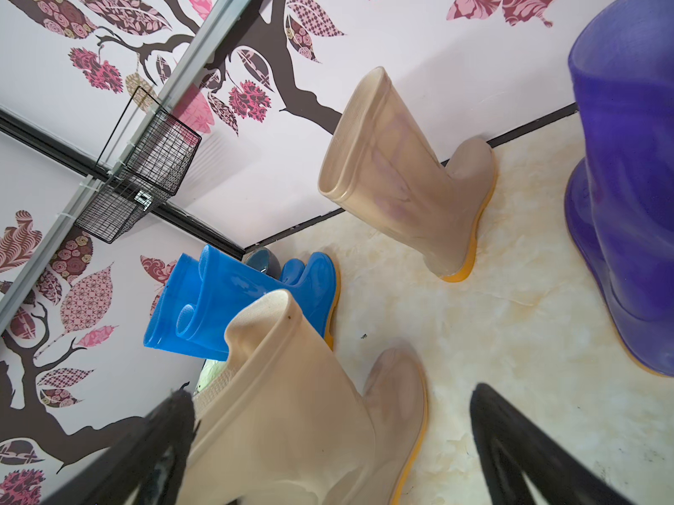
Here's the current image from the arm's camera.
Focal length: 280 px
I need to know whether the purple rain boot seen at (655,198) is less than 0.38 m from the hand's fingertips.
1) No 2) Yes
Answer: 2
How far apart are the jaw tips and the beige boot seen at (422,200)?
1) 0.291 m 2) 0.574 m 3) 1.134 m 4) 0.147 m
Answer: 1
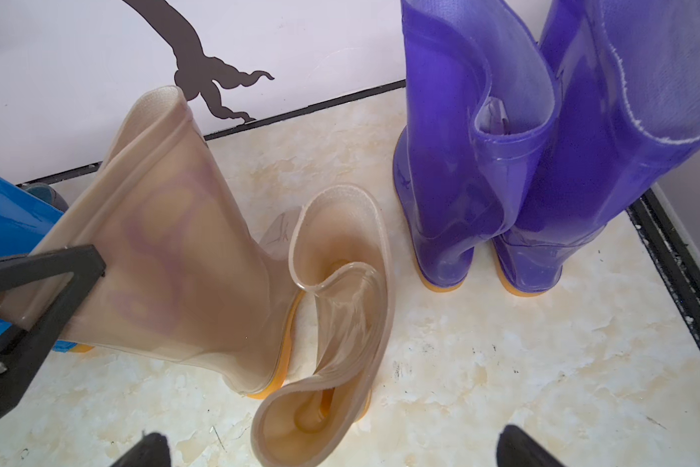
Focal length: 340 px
I need to know whether the beige boot seen at (194,300) is less than 0.13 m from the hand's fingertips.
1) No 2) Yes
Answer: 1
How far apart are the jaw tips and the purple rain boot seen at (480,84)?
1) 0.317 m 2) 0.203 m
Answer: 2
